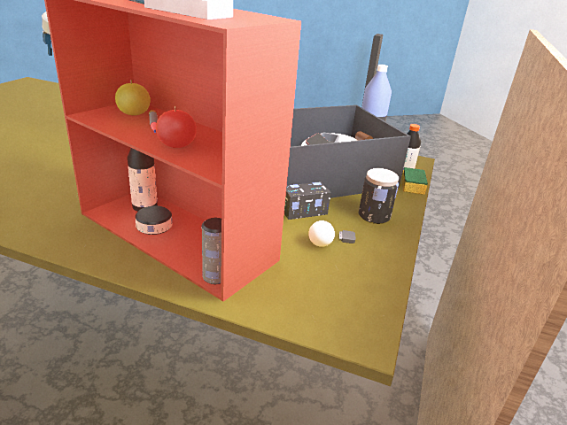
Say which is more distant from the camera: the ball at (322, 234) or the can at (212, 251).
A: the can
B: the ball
B
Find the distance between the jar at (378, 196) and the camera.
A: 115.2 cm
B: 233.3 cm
A
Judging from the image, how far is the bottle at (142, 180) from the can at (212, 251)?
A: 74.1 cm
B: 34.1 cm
B
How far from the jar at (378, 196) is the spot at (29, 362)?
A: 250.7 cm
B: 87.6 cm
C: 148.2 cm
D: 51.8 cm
C
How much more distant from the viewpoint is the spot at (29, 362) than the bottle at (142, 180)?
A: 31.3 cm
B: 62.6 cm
B
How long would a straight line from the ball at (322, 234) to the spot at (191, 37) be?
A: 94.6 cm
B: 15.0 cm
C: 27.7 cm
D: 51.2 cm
D
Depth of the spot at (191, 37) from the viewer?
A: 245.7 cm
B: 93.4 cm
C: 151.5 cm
B
